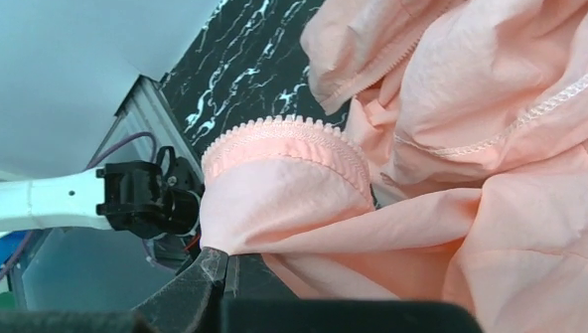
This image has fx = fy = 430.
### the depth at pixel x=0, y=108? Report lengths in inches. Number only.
26.3

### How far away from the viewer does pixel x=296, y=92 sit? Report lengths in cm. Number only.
55.2

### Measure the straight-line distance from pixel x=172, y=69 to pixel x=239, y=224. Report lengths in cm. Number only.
66.0

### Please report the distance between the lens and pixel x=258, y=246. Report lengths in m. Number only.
0.125

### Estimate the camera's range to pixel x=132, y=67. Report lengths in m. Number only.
0.752

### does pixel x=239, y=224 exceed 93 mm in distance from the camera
yes

